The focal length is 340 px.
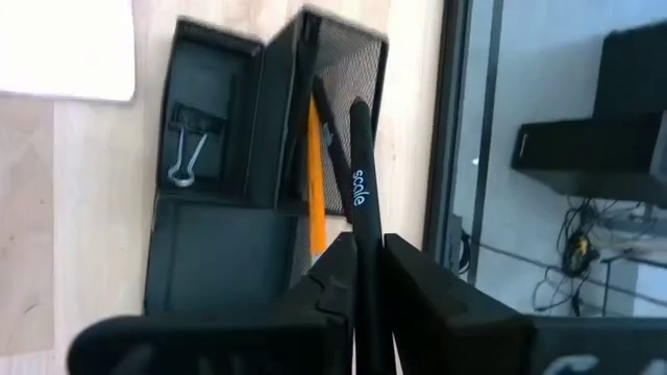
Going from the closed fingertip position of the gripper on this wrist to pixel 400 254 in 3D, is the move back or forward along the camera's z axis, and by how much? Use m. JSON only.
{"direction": "back", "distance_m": 0.024}

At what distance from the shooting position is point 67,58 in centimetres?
19.8

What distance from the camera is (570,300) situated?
2.01m

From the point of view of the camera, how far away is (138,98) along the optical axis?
0.22 meters

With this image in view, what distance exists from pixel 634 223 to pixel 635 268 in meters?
0.35

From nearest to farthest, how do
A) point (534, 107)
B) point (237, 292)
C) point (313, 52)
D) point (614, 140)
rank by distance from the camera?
point (313, 52) < point (237, 292) < point (614, 140) < point (534, 107)

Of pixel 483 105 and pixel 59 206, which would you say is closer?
pixel 59 206

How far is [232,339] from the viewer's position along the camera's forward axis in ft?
0.11

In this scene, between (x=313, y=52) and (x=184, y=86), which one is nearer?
(x=313, y=52)

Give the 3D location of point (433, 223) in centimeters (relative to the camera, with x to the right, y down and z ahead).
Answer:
(9.8, 3.5, 33.7)

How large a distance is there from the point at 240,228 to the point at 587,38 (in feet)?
7.67

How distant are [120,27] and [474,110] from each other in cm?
151.8

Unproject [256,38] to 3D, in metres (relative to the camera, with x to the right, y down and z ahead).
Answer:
(-0.059, -0.112, 0.249)

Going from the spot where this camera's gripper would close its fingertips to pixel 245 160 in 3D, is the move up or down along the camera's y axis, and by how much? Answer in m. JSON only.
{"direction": "up", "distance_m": 0.037}

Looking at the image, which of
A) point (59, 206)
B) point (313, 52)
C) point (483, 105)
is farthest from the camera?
point (483, 105)

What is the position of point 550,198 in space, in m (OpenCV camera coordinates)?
(1.176, 0.053, 1.824)

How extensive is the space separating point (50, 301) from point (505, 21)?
1853 millimetres

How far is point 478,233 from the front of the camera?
1590 mm

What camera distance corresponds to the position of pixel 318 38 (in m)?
0.17

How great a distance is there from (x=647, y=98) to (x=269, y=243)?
2.22m

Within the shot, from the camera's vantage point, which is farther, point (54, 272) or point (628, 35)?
point (628, 35)

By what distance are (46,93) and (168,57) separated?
0.07 meters

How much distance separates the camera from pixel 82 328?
0.711 feet

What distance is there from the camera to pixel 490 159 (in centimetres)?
157.2

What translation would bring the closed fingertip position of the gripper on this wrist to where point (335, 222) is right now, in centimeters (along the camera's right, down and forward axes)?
(-1.1, 1.1, 18.5)

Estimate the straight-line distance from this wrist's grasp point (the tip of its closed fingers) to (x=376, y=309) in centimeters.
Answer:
2.8

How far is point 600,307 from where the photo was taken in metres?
2.02
